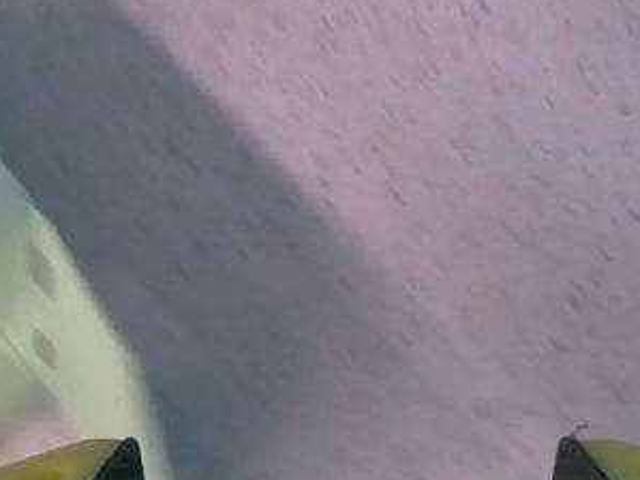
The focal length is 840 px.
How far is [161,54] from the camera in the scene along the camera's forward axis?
0.331 meters

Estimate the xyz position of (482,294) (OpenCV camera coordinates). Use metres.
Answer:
(0.058, 0.019, 0.303)

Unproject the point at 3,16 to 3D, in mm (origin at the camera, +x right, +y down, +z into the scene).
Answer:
(-128, -90, 333)

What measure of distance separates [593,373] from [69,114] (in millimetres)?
215

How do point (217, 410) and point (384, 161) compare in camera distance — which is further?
point (384, 161)

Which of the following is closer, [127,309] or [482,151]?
[127,309]

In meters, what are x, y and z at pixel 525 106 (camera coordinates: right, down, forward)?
(0.082, -0.053, 0.329)

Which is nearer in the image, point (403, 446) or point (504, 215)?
point (403, 446)

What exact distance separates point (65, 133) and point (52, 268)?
0.439 feet

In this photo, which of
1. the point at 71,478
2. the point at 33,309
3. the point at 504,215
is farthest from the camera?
the point at 504,215

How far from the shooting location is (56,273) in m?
0.196

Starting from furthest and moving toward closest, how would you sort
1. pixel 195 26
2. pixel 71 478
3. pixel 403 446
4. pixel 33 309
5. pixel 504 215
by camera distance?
pixel 195 26
pixel 504 215
pixel 403 446
pixel 33 309
pixel 71 478

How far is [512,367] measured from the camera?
0.295m

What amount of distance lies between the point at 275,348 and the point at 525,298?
0.091 metres

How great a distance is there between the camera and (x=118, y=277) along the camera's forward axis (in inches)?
11.80

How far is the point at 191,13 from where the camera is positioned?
1.106 ft

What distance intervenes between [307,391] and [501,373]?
0.068 metres

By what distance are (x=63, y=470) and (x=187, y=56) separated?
0.266 meters

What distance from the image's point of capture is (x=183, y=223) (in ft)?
1.009

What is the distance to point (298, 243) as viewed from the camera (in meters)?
0.307

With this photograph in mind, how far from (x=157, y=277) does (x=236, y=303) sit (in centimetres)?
3.0

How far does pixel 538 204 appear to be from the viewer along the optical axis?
315 mm

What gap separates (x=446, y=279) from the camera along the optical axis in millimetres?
304
